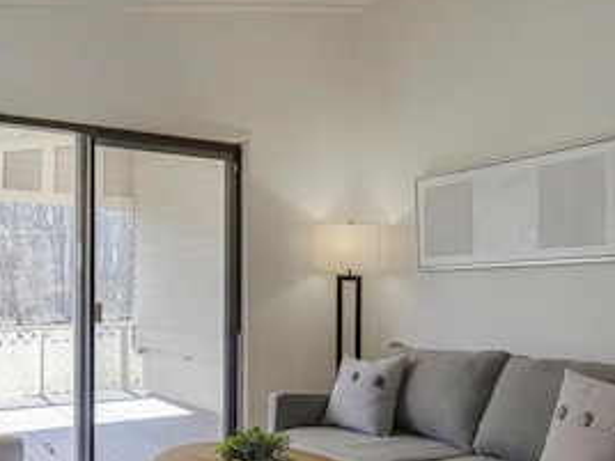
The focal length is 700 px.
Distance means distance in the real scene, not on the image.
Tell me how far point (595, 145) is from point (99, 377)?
2.90 metres

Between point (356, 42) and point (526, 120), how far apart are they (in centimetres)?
170

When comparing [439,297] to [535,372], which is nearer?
[535,372]

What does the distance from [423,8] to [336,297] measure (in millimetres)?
1856

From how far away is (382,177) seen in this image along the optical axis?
4.62 meters

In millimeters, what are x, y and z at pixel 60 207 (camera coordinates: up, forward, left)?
(108, 3996, 1373)

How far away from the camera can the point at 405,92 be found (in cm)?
450

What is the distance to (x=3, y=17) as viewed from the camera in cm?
384

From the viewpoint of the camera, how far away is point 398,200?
4455 millimetres

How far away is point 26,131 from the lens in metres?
3.94

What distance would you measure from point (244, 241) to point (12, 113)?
146 centimetres

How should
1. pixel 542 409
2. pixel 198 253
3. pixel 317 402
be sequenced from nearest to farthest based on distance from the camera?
1. pixel 542 409
2. pixel 317 402
3. pixel 198 253

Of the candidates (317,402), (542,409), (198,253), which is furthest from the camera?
(198,253)

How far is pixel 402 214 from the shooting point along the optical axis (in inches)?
173

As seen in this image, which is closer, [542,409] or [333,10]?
[542,409]

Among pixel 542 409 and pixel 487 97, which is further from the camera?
pixel 487 97

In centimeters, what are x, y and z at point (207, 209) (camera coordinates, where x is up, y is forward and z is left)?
(11, 450, 63)

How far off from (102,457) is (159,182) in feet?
5.52

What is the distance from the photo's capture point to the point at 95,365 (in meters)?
3.92

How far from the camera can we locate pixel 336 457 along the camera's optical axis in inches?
119

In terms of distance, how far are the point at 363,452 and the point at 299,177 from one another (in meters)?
2.14

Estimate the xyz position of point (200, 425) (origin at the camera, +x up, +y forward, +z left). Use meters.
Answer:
(-1.27, 4.42, 0.69)

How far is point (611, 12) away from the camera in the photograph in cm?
327
